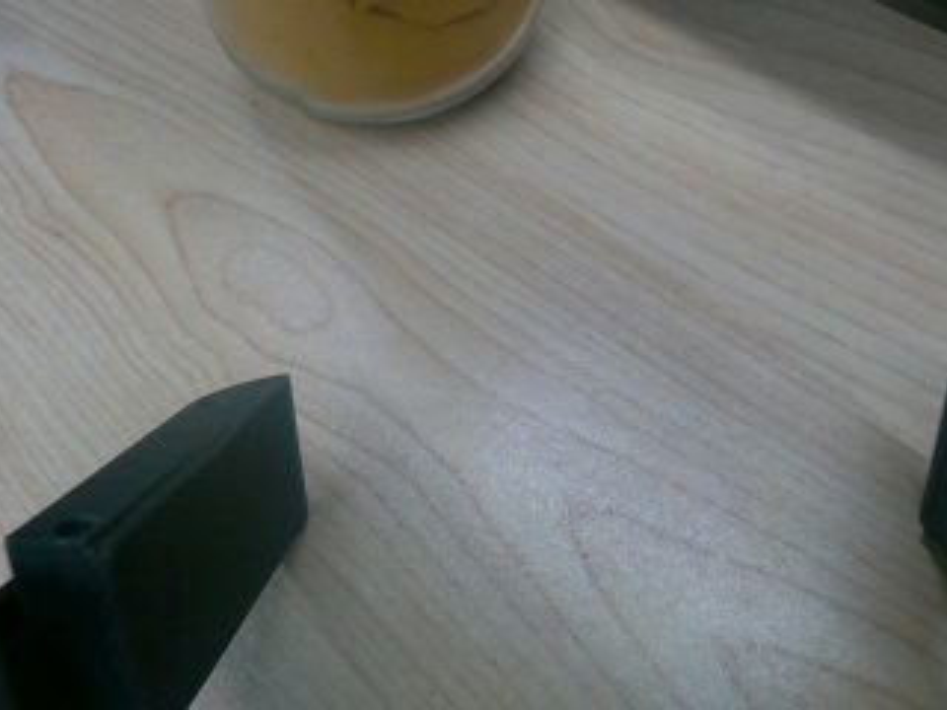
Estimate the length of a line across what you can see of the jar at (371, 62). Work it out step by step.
True span ≈ 5.0 cm
Edges: (235, 62), (513, 62)
Apparent span = 513 - 235 = 278 px
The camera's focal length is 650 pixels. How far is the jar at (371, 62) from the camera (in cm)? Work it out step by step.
Distance from the camera = focal length * true span / apparent span = 650 * 5.0 / 278 = 11.7 cm
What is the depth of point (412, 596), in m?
0.088
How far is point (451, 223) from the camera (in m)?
0.116
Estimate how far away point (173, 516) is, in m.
0.060
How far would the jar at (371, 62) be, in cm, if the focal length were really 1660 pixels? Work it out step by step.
Distance from the camera = focal length * true span / apparent span = 1660 * 5.0 / 278 = 29.9 cm
